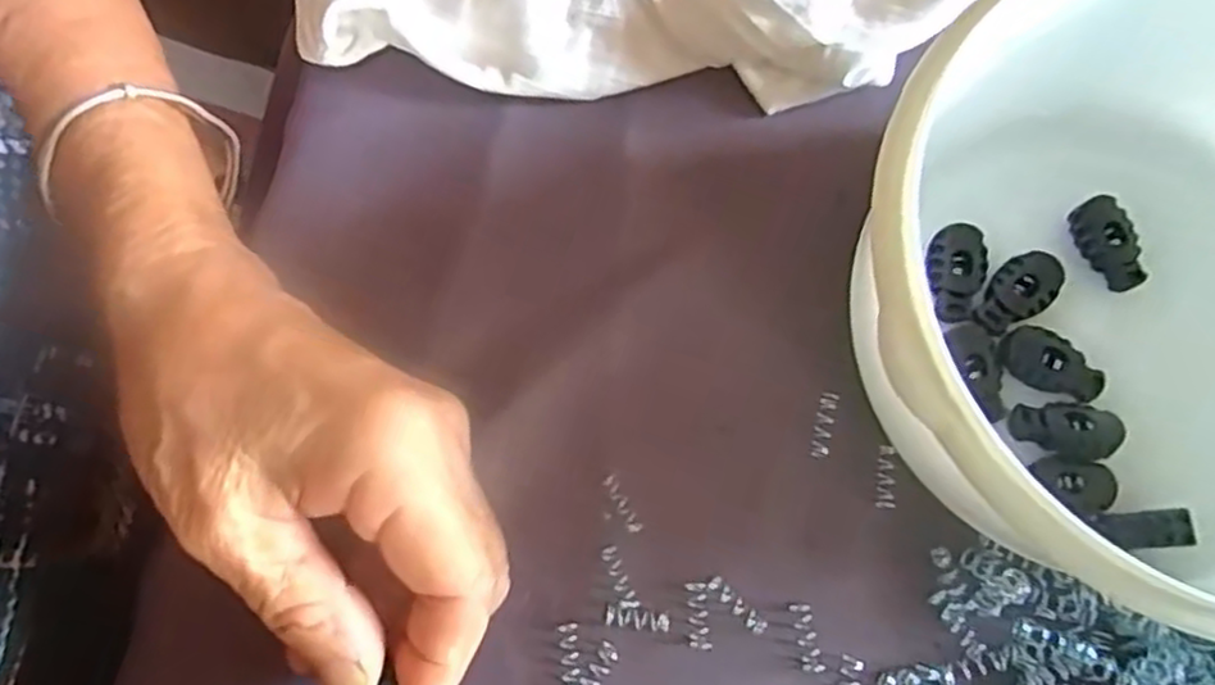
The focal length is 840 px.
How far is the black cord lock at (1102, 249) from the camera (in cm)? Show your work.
Endpoints: (1083, 202), (1135, 287)
Real size ≈ 3.0 cm
Size in the image = sqrt((1135 - 1083)^2 + (287 - 202)^2) = 100 px
Distance = focal length * real size / size in the image = 840 * 3.0 / 100 = 25.2 cm
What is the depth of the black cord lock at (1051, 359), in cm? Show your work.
Endpoints: (1003, 337), (1099, 394)
Real size ≈ 3.2 cm
Size in the image = sqrt((1099 - 1003)^2 + (394 - 337)^2) = 112 px
Distance = focal length * real size / size in the image = 840 * 3.2 / 112 = 24.0 cm
